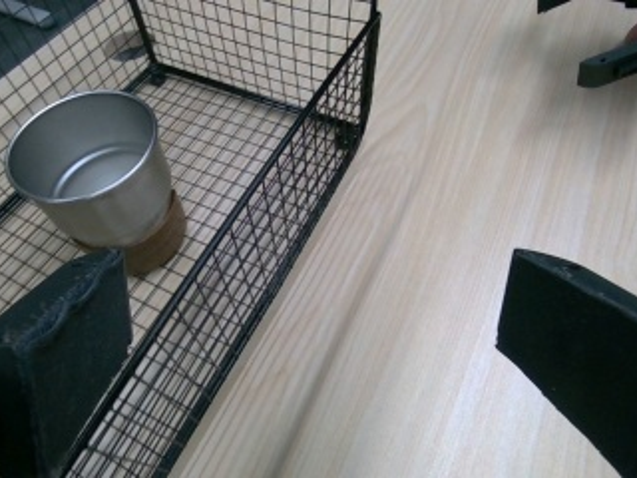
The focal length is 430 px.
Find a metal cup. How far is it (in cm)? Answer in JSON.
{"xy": [88, 166], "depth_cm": 27.1}
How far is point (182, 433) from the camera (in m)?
0.229
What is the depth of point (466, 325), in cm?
25.5
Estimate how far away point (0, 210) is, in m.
0.315
